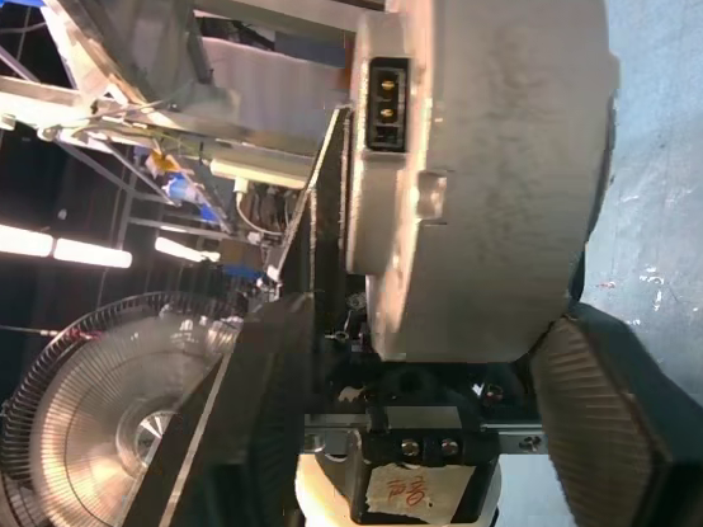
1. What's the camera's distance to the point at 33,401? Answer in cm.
about 85.1 cm
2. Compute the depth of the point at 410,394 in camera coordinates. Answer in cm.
about 11.5 cm
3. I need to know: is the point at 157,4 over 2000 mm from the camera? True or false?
false
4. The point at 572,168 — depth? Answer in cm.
about 6.8 cm
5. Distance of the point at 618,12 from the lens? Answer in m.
about 0.238 m
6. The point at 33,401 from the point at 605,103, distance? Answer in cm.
about 100.2 cm
